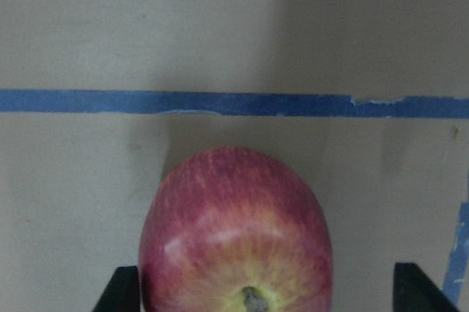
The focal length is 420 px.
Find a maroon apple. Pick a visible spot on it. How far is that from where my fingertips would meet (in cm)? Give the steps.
Where the fingertips would meet: pixel (263, 273), depth: about 16.0 cm
Maroon apple: pixel (235, 254), depth: about 13.1 cm
Ahead = object depth - fingertip depth = 13.1 - 16.0 = -2.9 cm
Right of the fingertips: about -1.1 cm
Down from the fingertips: about -1.6 cm
Distance = sqrt(ahead^2 + right^2 + down^2) = sqrt((-2.9)^2 + (-1.1)^2 + (-1.6)^2) = 3.5 cm
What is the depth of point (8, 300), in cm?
20.6
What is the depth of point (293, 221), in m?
0.138
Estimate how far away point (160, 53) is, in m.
0.170
